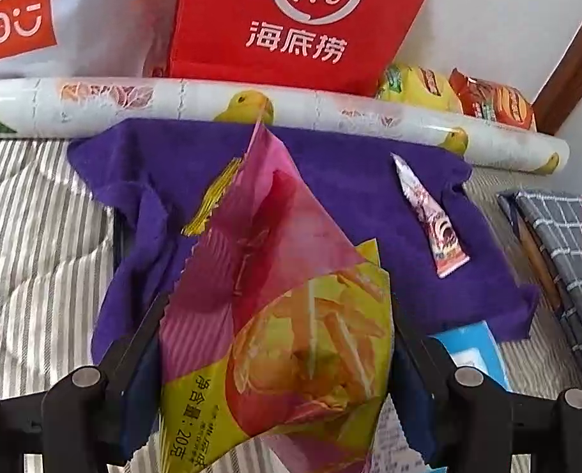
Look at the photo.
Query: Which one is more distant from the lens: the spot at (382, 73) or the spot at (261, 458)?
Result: spot at (382, 73)
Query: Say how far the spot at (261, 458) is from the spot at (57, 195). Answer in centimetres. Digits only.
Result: 24.1
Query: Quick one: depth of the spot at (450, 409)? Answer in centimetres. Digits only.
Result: 7.1
